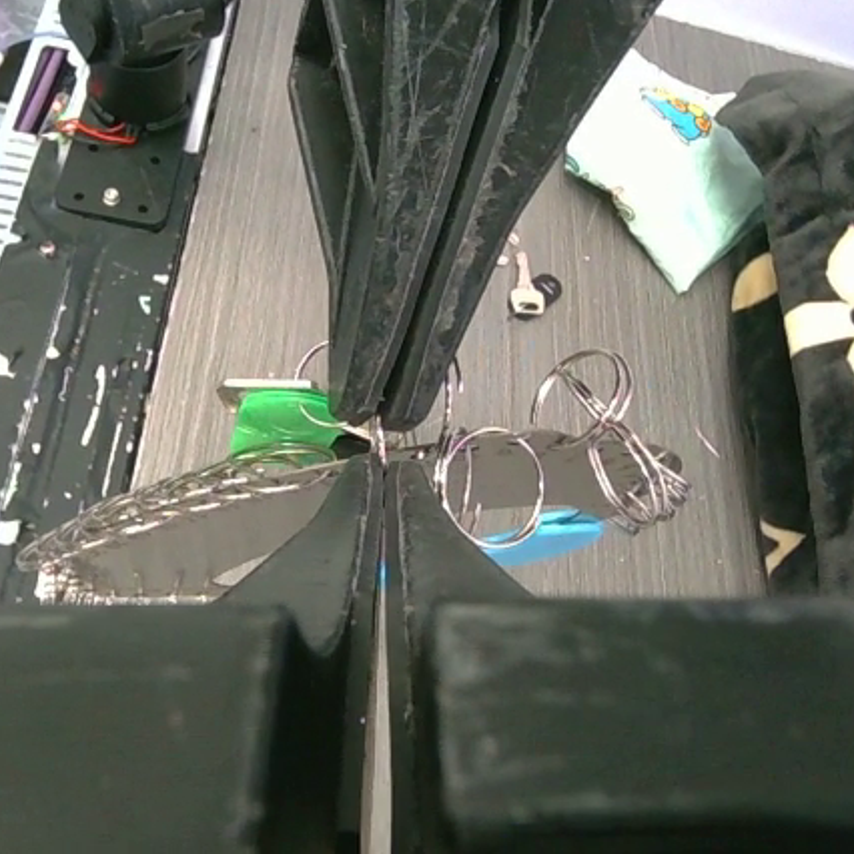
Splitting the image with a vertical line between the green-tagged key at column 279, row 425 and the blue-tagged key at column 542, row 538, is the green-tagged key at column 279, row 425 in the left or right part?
left
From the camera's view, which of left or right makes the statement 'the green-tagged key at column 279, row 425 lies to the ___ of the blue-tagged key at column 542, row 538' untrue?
right
